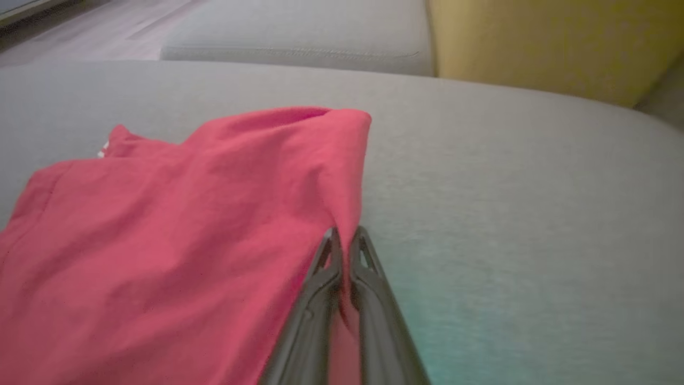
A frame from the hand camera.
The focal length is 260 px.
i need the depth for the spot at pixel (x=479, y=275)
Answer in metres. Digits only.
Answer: 0.156
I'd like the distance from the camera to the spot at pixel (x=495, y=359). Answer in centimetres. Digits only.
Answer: 13.0
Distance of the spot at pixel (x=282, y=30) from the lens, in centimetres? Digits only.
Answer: 48.6
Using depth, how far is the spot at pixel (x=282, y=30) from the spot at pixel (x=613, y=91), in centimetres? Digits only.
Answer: 56.2
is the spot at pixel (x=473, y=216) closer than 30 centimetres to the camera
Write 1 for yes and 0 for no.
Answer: 1
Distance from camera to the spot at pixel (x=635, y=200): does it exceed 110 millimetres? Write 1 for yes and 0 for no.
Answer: 1
